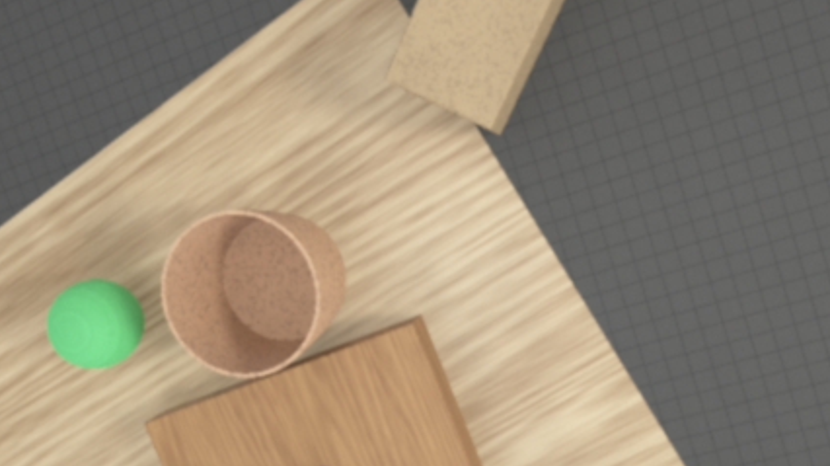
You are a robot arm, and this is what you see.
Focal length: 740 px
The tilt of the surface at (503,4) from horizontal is 0 deg.
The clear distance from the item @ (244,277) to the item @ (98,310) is 32 mm.
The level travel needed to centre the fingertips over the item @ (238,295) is 69 mm.
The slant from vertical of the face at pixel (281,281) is 90 deg.
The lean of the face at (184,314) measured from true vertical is 3 deg.
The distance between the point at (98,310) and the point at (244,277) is 62 mm.
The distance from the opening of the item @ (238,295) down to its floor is 44 mm.
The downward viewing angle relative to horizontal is 78 deg.
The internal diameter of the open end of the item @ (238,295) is 62 mm.
